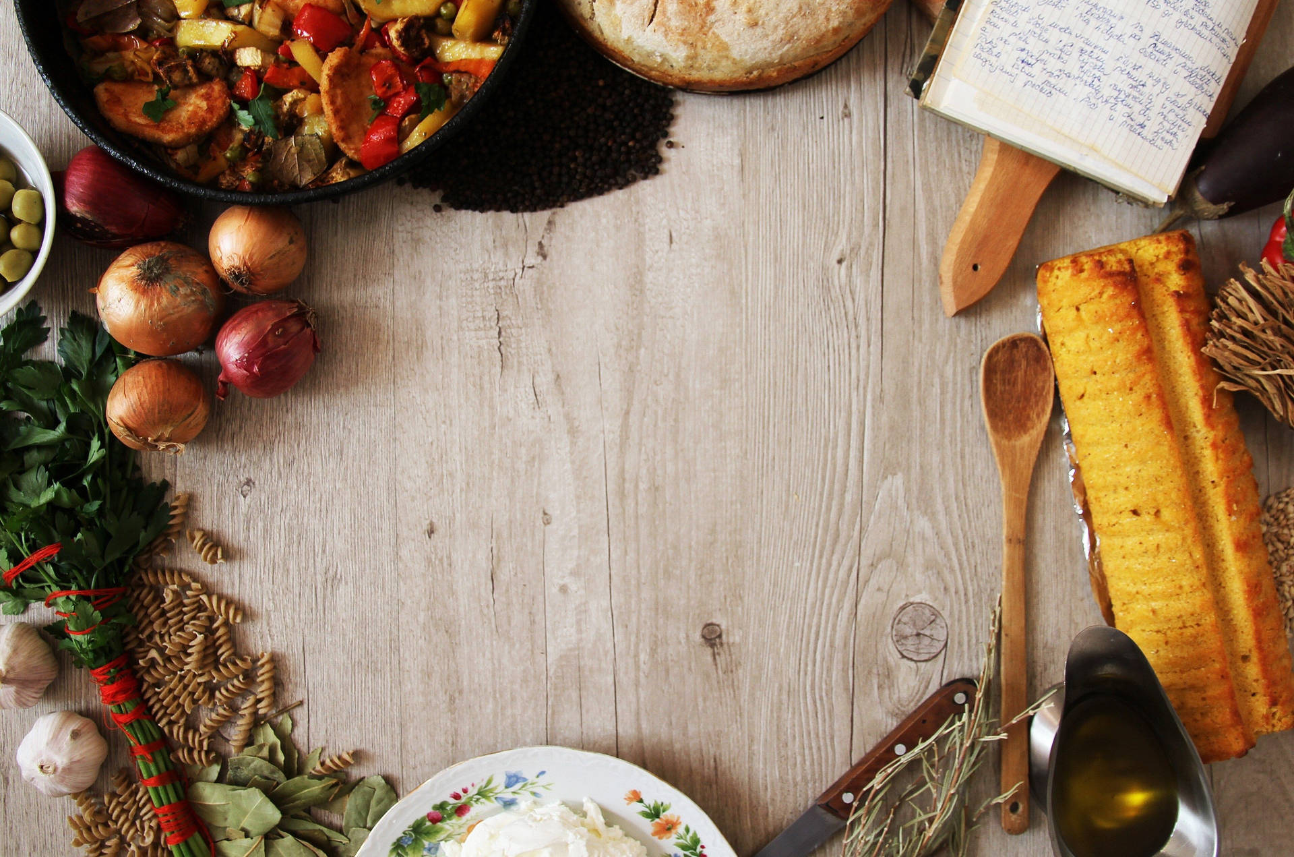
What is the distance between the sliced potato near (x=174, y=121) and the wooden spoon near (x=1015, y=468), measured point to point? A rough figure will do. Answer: Approx. 54cm
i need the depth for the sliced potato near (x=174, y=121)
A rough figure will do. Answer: Approx. 52cm
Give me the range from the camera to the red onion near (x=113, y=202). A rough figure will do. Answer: Approx. 53cm
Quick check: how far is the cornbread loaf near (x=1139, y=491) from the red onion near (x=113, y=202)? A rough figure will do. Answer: Approx. 62cm
